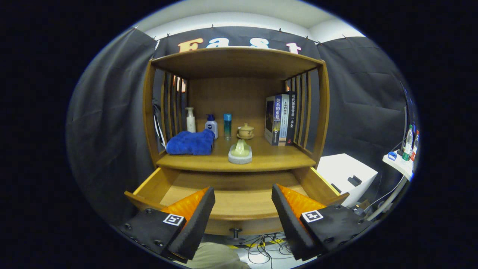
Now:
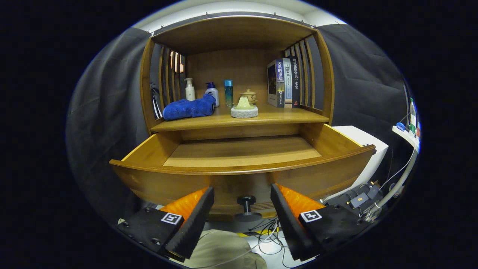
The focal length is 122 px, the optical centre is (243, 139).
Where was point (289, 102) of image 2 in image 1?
[283, 141]
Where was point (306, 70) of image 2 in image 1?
[304, 106]
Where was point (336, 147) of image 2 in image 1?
[318, 189]
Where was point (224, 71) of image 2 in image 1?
[224, 99]
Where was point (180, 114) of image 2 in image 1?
[182, 151]
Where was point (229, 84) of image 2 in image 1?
[228, 119]
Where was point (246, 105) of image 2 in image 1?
[242, 152]
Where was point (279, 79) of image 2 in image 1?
[275, 118]
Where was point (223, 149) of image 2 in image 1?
[219, 183]
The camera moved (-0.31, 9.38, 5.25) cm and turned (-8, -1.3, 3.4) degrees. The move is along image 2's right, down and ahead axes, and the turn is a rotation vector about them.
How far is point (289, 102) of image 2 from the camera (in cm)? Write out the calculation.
In image 1: (283, 141)
Lens distortion: too large to triangulate
Estimated depth ≈ 45.3 cm
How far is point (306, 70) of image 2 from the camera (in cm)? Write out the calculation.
In image 1: (304, 106)
Lens distortion: too large to triangulate
Estimated depth ≈ 35.2 cm
